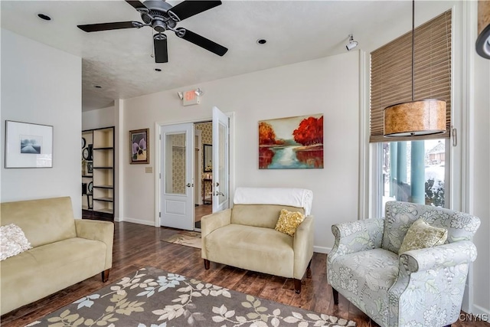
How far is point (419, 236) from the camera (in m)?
1.720
